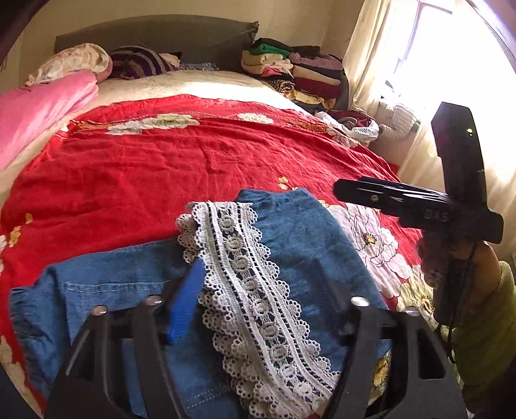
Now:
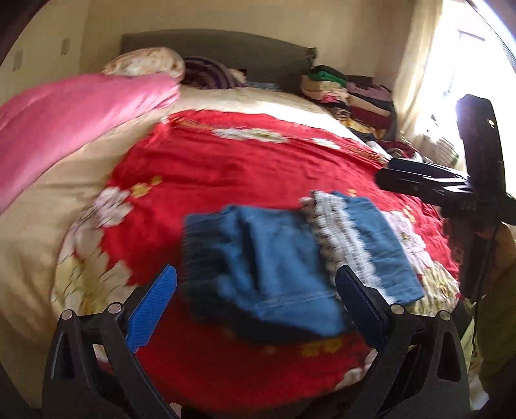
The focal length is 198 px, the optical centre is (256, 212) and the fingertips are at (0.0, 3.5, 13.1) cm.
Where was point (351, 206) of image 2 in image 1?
[272, 212]
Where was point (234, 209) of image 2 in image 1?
[50, 275]
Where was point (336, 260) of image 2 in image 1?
[229, 337]
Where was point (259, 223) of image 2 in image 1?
[81, 294]
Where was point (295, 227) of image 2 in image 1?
[157, 280]
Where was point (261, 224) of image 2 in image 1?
[85, 293]
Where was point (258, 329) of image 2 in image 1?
out of view
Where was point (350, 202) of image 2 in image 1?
[271, 206]
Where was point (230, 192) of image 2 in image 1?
[86, 223]
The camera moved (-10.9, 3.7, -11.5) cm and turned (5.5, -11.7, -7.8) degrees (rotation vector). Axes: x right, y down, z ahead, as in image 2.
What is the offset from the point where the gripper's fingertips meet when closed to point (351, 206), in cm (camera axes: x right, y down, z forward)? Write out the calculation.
In image 1: (272, 212)
Lens distortion: too large to triangulate
Depth by eye ~ 31.9 cm
Right of the camera ~ 16.6 cm
Down from the camera ~ -1.1 cm
From the fingertips = (right, down, depth) - fingertips = (16.6, -1.1, 31.9) - (0.0, 3.5, 13.1) = (16.6, -4.6, 18.8) cm
Would closing now pinch that exact spot? no
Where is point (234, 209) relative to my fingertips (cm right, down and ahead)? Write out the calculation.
In image 1: (50, 275)
Lens distortion: too large to triangulate
Depth by eye ~ 21.5 cm
Right of the camera = (x - centre x) * depth / focal length = (234 - 256) * 21.5 / 198 = -2.4 cm
Down from the camera = (y - centre y) * depth / focal length = (209 - 212) * 21.5 / 198 = -0.3 cm
From the fingertips = (right, down, depth) - fingertips = (-2.4, -0.3, 21.5) - (0.0, 3.5, 13.1) = (-2.4, -3.8, 8.4) cm
Would closing now pinch that exact spot? no
